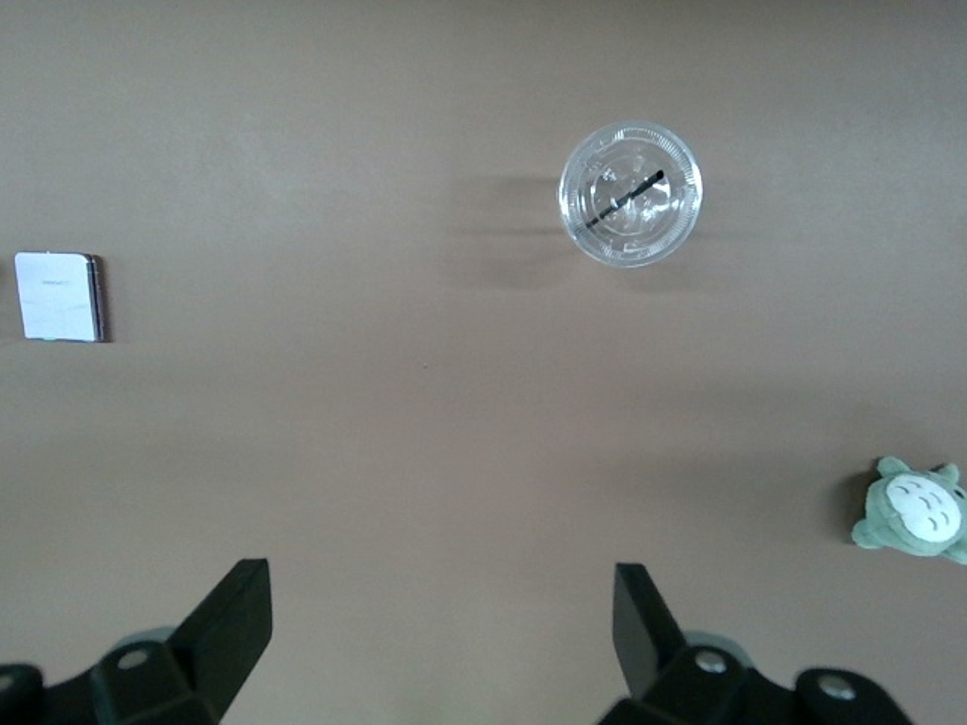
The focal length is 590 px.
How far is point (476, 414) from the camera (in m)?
0.585
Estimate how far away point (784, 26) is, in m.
0.507
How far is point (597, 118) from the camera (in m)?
0.528
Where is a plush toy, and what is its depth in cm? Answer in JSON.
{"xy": [914, 506], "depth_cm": 52.4}
